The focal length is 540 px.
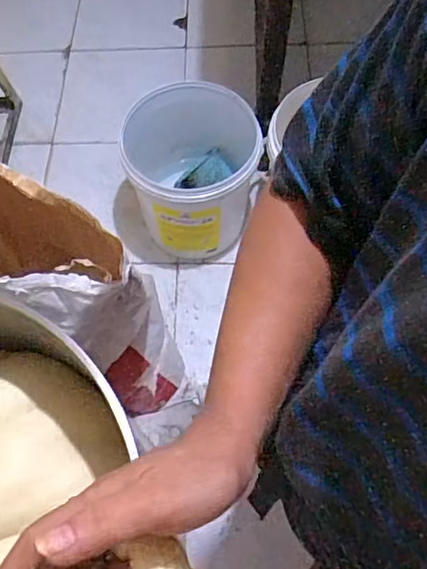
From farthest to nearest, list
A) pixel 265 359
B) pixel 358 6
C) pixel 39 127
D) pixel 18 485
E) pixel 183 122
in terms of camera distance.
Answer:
pixel 39 127 → pixel 183 122 → pixel 358 6 → pixel 18 485 → pixel 265 359

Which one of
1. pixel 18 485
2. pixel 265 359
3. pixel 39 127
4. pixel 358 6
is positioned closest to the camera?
pixel 265 359

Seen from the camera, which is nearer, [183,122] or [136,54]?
[183,122]

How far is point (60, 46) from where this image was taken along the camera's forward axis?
1.830 m

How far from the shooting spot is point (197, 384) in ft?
4.373

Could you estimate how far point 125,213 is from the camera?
1.516m

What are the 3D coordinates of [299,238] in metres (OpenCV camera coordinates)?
(0.055, -0.031, 0.355)

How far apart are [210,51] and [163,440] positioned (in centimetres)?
130.1

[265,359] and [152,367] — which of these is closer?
[265,359]

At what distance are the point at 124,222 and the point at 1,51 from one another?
87.6cm

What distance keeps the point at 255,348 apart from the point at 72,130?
164.8cm

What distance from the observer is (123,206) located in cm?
152.8

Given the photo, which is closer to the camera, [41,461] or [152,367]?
[41,461]

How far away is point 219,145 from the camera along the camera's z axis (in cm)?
147.9

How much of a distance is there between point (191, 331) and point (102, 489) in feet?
3.673

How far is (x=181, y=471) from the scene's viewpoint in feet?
0.950

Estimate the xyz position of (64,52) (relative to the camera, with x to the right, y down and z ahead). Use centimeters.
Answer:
(-52.9, -82.5, 178.8)

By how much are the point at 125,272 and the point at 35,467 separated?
23.3 centimetres

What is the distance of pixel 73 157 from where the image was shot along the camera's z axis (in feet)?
5.215

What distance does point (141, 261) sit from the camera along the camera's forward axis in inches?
57.38

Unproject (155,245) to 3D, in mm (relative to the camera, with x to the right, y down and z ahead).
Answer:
(-163, -111, 1502)

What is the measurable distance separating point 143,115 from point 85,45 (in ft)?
2.429

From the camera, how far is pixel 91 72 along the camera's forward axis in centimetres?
180.7
